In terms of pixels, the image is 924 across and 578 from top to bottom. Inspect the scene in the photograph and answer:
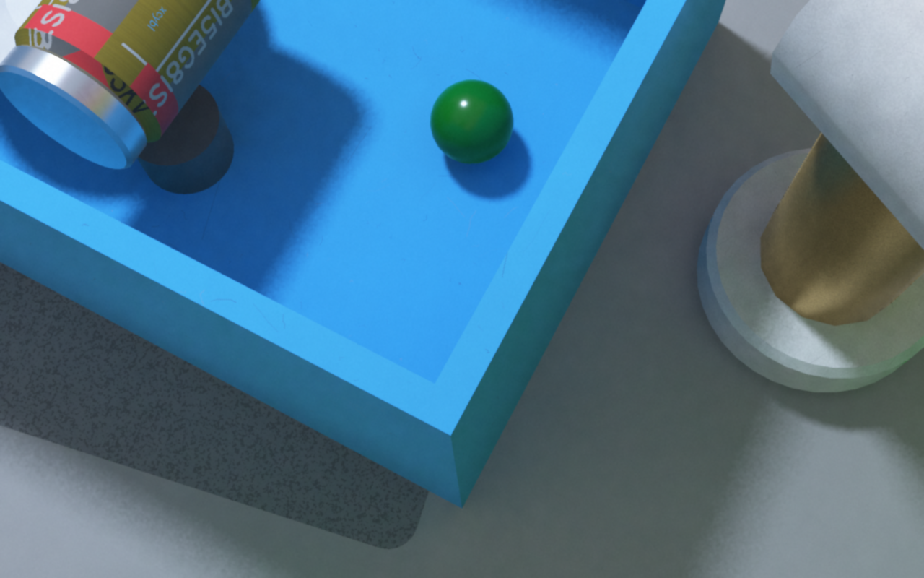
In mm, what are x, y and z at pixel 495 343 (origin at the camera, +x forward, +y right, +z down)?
(400, 12, 19)

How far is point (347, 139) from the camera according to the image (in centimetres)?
61.2

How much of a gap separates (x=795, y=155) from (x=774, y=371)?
10.8 cm

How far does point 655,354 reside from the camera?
22.57 inches

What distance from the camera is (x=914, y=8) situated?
1.187ft

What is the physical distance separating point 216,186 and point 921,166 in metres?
0.363

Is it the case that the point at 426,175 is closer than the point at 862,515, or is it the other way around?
the point at 862,515

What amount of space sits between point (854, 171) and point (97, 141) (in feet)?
1.037

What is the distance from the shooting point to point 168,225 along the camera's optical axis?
0.599m

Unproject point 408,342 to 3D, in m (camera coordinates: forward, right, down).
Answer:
(0.575, -0.027, 0.027)

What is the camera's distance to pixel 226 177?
60.7 cm

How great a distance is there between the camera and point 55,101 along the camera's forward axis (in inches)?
19.16

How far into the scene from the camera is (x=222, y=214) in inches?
23.62

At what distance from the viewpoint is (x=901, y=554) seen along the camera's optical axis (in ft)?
1.769

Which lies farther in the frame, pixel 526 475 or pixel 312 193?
pixel 312 193

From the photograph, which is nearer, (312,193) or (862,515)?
(862,515)

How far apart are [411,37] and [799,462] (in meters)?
0.302
